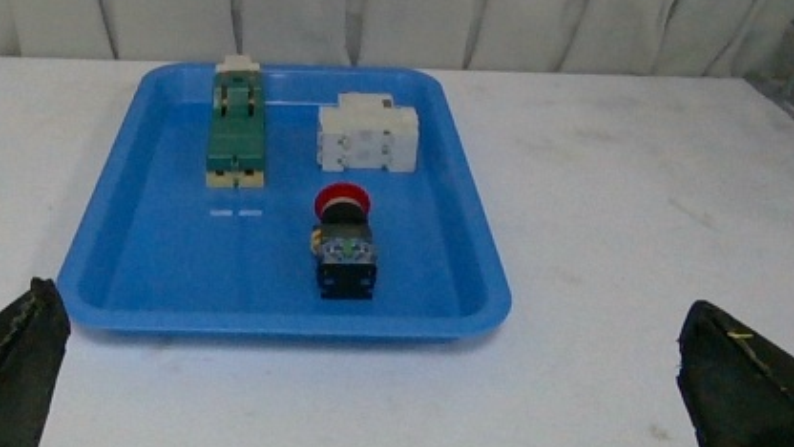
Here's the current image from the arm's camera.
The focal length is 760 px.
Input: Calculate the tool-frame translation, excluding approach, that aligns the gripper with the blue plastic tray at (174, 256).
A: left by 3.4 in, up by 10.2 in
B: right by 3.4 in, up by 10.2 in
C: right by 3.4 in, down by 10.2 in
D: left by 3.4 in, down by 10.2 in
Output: D
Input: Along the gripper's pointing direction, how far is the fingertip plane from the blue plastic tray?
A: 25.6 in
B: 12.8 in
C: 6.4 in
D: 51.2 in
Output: B
